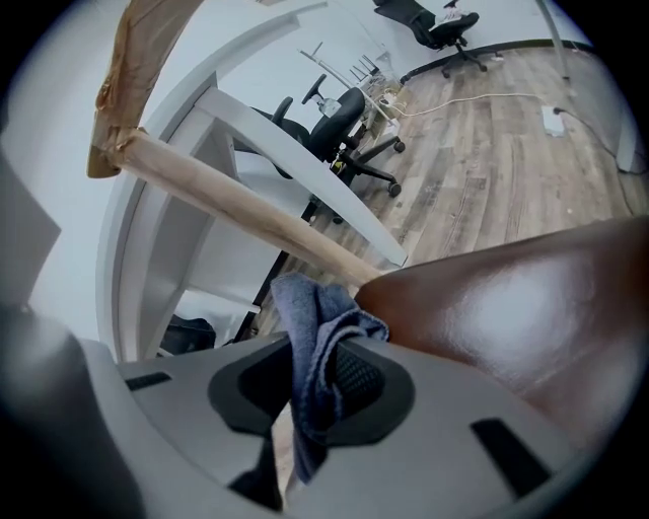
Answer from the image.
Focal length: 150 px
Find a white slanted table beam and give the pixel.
(294, 173)
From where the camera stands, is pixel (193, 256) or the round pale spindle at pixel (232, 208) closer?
The round pale spindle at pixel (232, 208)
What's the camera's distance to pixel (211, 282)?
Approximately 113.0cm
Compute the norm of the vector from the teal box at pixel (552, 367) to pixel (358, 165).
No teal box in this image
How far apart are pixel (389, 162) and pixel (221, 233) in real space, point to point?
Approximately 129.4cm
